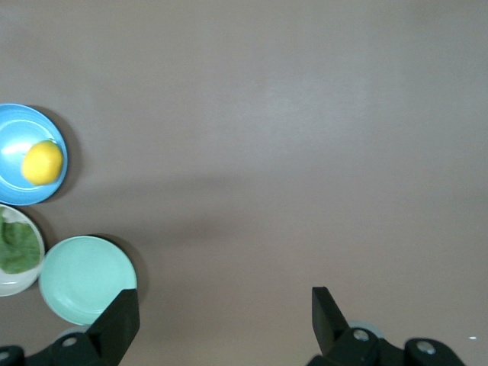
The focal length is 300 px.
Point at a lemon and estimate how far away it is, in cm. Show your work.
Pixel: (43, 159)
Edges: (42, 141), (42, 184)
Size in pixels = 184 - 141 = 43 px
True size ~ 8.1 cm
Depth = focal length * true size / size in pixels = 300 * 8.1 / 43 = 56.5 cm
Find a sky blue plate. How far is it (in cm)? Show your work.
Pixel: (85, 272)
Edges: (48, 305), (117, 248)
Size in pixels = sqrt((117 - 48)**2 + (305 - 248)**2) = 89 px
True size ~ 19.1 cm
Depth = focal length * true size / size in pixels = 300 * 19.1 / 89 = 64.4 cm
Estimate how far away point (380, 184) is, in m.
0.593
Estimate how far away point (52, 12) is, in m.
0.550
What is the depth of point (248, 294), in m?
0.631
